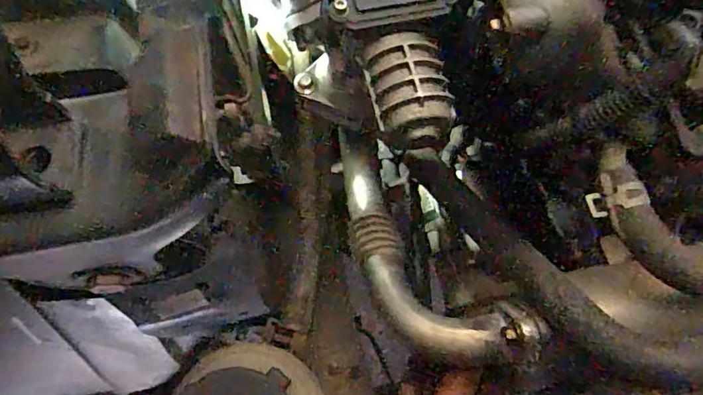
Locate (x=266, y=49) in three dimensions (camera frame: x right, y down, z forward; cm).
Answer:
(-7.9, -13.7, 47.8)

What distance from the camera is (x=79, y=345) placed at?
1.768 ft

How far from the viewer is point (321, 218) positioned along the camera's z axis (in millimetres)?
435

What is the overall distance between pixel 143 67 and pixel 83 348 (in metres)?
0.354

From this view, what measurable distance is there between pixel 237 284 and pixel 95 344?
225 millimetres

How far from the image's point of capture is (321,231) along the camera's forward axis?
435 mm

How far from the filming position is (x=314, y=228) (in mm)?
434

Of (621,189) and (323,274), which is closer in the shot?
(621,189)

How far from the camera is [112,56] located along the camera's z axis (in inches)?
13.50

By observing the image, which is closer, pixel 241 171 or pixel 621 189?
pixel 621 189

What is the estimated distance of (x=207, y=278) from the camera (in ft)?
1.383

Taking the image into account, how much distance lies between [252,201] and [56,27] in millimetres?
180

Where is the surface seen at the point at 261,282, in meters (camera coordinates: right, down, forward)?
(-0.074, 0.071, 0.429)

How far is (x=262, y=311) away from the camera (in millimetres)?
437

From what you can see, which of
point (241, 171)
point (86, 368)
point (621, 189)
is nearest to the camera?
point (621, 189)

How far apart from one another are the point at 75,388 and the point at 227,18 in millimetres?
495

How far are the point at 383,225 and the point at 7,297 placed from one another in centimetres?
34.6

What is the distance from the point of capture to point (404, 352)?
0.428m

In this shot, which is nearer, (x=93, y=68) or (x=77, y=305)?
(x=93, y=68)

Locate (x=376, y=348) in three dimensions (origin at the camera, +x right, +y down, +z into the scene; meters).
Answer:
(0.021, 0.126, 0.431)

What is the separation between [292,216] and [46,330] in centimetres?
28.8

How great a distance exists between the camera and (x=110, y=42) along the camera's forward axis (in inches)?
13.58

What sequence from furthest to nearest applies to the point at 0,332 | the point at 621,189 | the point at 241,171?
the point at 0,332 → the point at 241,171 → the point at 621,189
